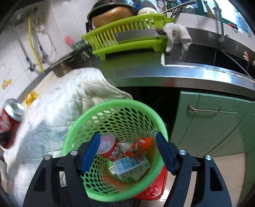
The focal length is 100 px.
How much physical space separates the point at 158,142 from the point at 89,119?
246mm

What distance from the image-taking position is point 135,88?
307 millimetres

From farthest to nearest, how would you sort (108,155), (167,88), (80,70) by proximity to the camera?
(80,70) > (108,155) > (167,88)

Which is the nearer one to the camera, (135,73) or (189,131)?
(135,73)

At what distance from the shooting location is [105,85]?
29.1 cm

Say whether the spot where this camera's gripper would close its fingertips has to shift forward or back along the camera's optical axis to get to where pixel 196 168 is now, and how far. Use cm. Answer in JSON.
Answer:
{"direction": "back", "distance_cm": 7.3}

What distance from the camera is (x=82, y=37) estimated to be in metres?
0.375

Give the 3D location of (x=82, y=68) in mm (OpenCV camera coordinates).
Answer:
(-243, -215, 457)

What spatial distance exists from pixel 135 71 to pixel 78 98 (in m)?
0.205

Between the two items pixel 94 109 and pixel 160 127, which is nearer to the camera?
pixel 160 127

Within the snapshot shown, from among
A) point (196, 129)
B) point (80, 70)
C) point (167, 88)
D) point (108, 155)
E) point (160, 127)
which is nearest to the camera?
point (160, 127)

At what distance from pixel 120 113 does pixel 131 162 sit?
166 millimetres

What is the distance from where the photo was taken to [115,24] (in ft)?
0.974

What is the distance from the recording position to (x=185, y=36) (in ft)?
0.706

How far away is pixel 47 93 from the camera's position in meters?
0.394

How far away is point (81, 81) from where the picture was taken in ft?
1.017

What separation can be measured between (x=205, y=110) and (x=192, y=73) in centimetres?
12.4

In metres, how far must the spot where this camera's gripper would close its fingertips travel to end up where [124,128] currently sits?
0.238

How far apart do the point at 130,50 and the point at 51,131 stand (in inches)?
19.95

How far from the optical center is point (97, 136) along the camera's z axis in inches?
4.24

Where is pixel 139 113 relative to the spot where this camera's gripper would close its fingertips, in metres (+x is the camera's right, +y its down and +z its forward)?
(0.034, -0.023, 0.140)

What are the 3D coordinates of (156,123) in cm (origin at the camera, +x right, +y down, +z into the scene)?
(6.5, 3.3, 21.0)

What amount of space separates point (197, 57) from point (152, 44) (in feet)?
0.629

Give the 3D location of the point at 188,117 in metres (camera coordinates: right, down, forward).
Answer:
(0.208, 0.033, 0.289)

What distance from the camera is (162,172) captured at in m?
0.319

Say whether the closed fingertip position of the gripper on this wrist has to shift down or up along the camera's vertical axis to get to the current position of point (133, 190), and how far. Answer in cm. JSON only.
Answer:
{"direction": "down", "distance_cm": 10.1}

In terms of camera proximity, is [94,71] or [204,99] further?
[94,71]
